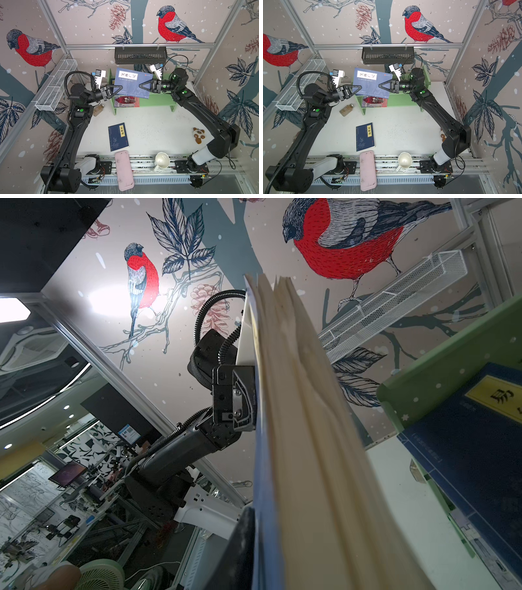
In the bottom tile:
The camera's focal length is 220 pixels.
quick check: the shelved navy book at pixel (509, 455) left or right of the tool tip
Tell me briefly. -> Measured against the claw, the shelved navy book at pixel (509, 455) lies right.
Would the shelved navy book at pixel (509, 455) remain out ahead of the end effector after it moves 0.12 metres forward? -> no
